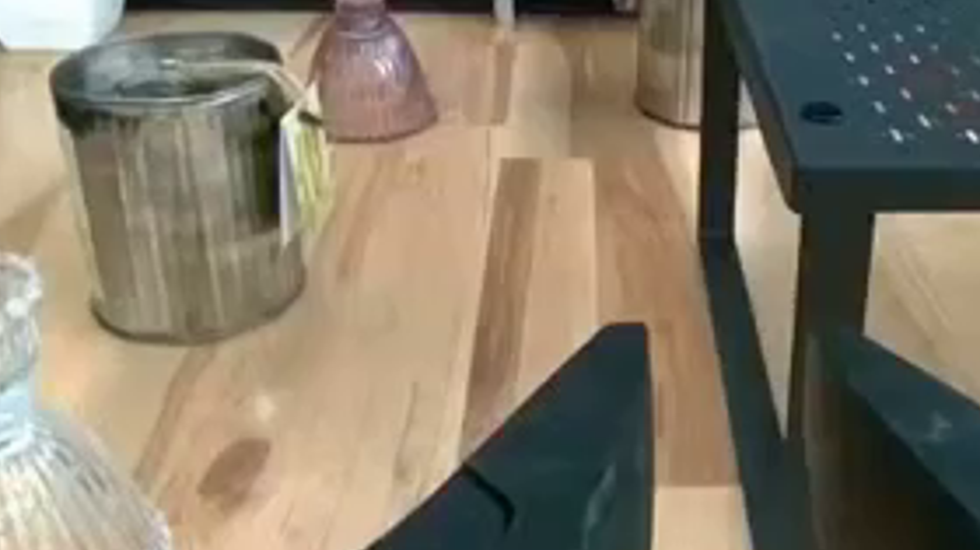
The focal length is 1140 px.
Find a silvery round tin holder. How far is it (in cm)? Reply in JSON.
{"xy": [176, 99], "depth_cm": 36.7}
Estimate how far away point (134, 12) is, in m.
0.724
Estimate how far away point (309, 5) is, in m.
0.741
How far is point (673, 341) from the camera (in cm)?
41.0
